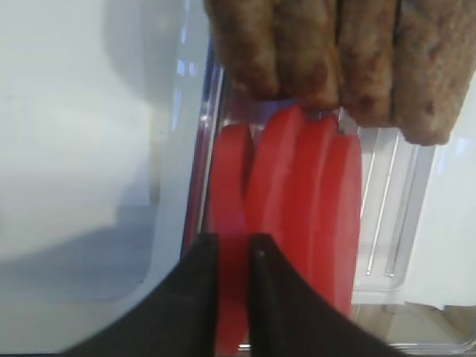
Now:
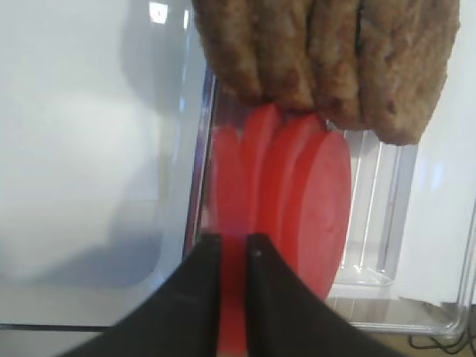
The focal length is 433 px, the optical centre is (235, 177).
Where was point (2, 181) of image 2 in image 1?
out of view
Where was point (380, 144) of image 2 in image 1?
[396, 139]
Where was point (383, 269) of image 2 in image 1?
[392, 273]
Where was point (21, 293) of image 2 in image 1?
out of view
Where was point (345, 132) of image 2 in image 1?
[360, 128]
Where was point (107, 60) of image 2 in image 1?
[87, 39]
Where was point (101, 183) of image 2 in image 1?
[83, 186]
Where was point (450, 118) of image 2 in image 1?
[473, 110]
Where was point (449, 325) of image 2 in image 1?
[466, 342]
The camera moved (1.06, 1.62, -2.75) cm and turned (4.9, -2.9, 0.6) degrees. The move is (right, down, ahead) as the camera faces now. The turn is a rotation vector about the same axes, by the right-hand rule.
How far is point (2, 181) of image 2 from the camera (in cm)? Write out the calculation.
Same point in image 1: out of view, so can't triangulate
Depth by eye ~ 19.6 cm
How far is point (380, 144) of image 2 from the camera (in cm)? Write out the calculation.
Same point in image 1: (396, 139)
Lens distortion: small
Corrected for the turn = (396, 139) rotated by (-4.9, 2.9, -0.6) degrees = (421, 174)
Shift in x = 421 - 380 = 41 px
Pixels from centre = 421 - 235 = 186 px
Depth = (focal length * move right - pixels from centre * move ahead) / shift = (433 * 1.06 - 186 * (-2.75)) / 41 = (458.98 - (-511.5)) / 41 = 970.48 / 41 = 23.7 cm
